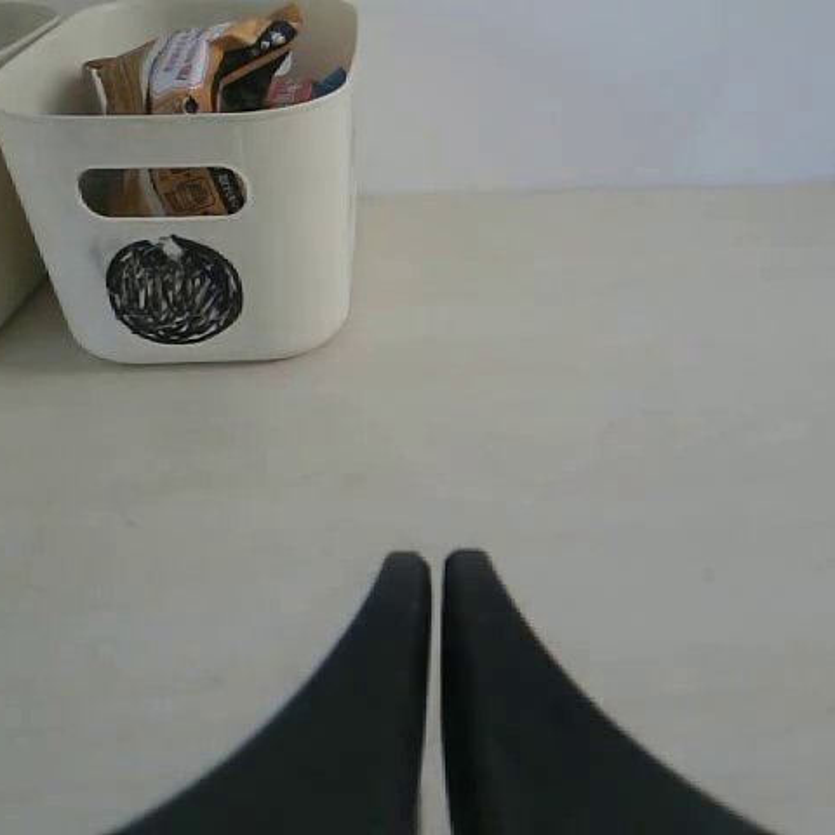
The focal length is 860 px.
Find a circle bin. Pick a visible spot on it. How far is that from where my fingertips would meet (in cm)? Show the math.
Where the fingertips would meet: at (444, 608), depth ≈ 12.0 cm
Circle bin: at (263, 270), depth ≈ 43.9 cm
Ahead = object depth − fingertip depth = 43.9 − 12.0 = 31.9 cm
Right of the fingertips ≈ -9.4 cm
Down from the fingertips ≈ -8.8 cm
Total distance = √(ahead² + right² + down²) = √(31.9² + (-9.4)² + (-8.8)²) = 34.4 cm
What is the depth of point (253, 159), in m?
0.399
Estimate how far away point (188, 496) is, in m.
0.394
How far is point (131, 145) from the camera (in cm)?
38.9
